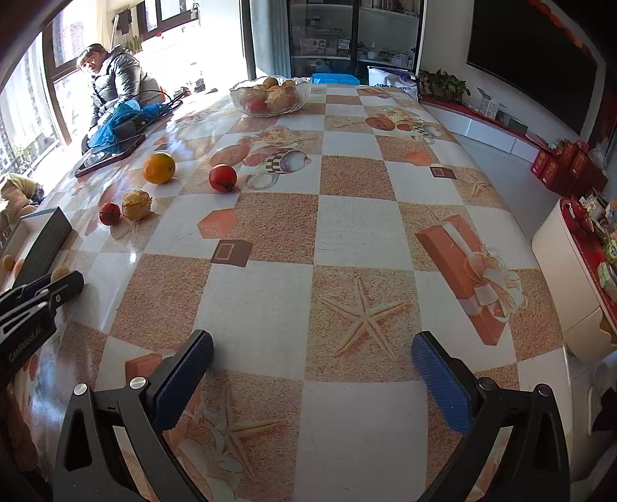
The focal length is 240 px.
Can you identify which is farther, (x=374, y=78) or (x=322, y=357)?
(x=374, y=78)

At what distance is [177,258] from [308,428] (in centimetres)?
13.0

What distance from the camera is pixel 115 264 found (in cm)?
14.0

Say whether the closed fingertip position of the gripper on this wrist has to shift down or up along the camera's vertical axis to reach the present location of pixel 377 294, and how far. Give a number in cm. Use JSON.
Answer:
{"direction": "up", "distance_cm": 2.0}

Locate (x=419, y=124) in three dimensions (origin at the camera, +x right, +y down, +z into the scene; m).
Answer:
(0.154, -0.198, 0.271)

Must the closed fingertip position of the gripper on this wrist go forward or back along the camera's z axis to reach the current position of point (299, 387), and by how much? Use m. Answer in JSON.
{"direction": "back", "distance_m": 0.029}

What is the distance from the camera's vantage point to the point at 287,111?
283mm

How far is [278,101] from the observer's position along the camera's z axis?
0.260 metres

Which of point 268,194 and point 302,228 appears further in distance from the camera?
point 268,194

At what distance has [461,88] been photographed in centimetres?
122.6

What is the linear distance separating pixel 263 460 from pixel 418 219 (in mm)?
178

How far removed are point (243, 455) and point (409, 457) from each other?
77mm

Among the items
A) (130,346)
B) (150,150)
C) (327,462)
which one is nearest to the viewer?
(327,462)

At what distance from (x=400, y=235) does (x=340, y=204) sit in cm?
5.0

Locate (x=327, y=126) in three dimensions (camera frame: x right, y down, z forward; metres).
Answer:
(0.021, -0.171, 0.262)

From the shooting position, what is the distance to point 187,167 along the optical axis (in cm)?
21.3

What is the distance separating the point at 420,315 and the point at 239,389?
0.334 ft

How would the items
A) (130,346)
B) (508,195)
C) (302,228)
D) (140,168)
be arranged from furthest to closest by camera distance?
1. (508,195)
2. (140,168)
3. (302,228)
4. (130,346)

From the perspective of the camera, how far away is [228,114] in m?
0.312

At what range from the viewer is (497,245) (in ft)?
0.474

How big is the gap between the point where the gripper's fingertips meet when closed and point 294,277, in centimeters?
3.2

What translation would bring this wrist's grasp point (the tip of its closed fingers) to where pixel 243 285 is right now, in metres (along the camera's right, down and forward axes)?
(-0.040, -0.024, 0.002)

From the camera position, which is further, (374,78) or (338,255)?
(374,78)

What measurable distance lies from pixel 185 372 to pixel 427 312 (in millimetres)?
124

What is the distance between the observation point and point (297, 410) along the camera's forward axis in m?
0.093

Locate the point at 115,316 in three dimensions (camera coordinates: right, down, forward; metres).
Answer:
(-0.130, 0.035, 0.115)

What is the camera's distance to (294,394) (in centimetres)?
9.8
